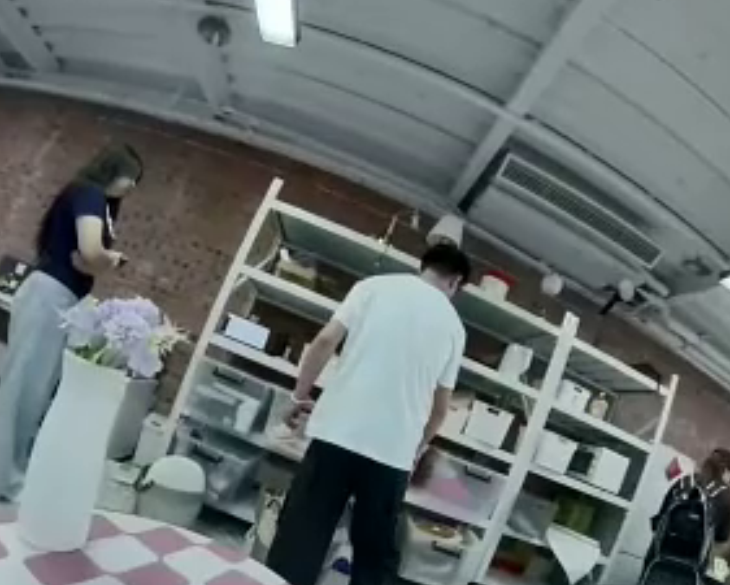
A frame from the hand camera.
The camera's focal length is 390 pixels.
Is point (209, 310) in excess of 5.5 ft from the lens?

yes

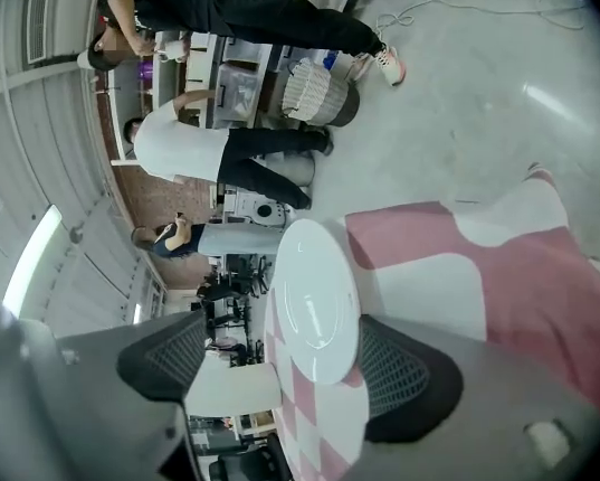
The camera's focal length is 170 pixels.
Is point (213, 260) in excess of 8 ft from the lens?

yes

